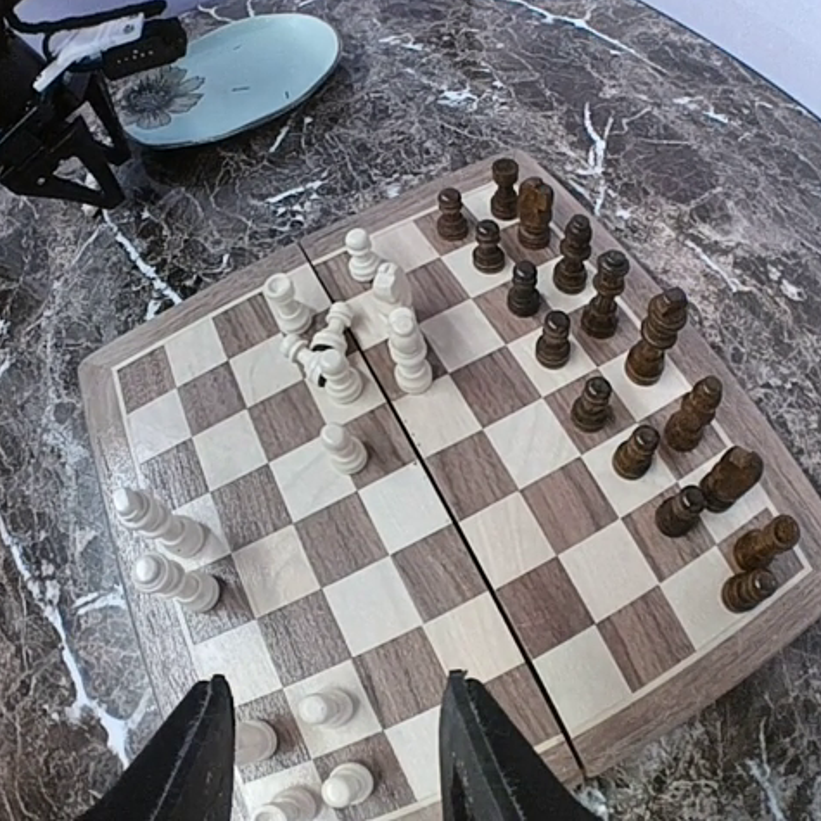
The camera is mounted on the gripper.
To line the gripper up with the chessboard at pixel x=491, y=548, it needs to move six centimetres to the right.
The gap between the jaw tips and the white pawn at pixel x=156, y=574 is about twelve centimetres.
